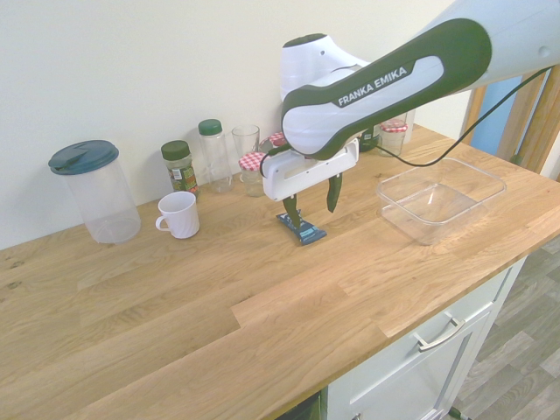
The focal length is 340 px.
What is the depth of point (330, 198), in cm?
71.8
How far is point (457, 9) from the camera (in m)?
0.310
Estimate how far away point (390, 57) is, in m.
0.341
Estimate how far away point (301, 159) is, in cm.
60.4
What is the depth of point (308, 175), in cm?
63.2
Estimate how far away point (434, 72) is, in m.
0.323
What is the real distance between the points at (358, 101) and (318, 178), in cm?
27.9
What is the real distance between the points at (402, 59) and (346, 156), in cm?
32.9
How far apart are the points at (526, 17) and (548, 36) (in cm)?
2.4
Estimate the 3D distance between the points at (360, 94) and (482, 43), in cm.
11.6
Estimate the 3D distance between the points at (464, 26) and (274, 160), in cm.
34.7
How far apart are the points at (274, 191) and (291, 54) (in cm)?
22.3
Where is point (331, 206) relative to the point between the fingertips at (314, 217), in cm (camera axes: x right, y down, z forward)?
3.5, -2.2, 0.1
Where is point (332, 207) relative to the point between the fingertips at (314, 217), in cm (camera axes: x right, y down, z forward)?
3.7, -2.0, -0.1
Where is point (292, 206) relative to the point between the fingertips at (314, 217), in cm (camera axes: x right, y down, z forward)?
-4.9, -2.3, -6.7
